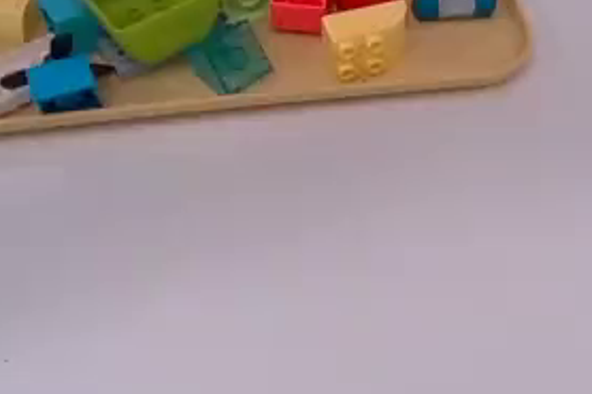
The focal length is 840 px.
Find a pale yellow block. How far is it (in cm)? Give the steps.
Position in the image: (367, 39)
Opposite edges: (328, 50), (405, 35)
Span in the image = √((405 - 328)² + (50 - 35)²) = 78 px
Real span ≈ 4.4 cm
Distance from the camera = focal length · real span / span in the image = 840 · 4.4 / 78 = 47.4 cm
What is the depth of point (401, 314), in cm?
38.1
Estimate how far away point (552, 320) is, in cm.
37.8
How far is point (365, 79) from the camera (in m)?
0.466
